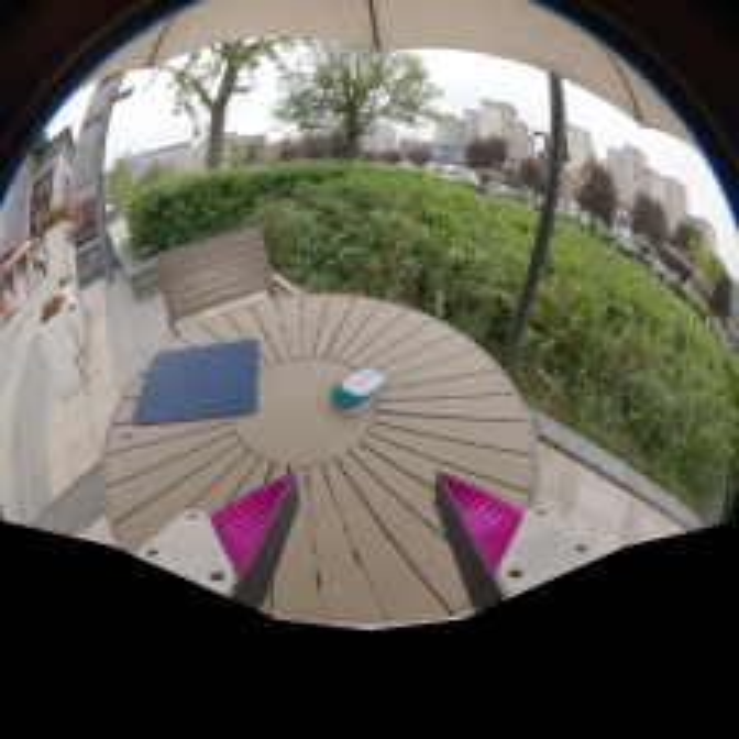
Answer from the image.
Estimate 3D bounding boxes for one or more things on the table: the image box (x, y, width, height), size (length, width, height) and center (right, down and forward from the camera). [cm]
- teal and white mouse: [330, 370, 56, 42], [8.9, 5.6, 3.0], [-1.9, 3.6, 47.1] cm

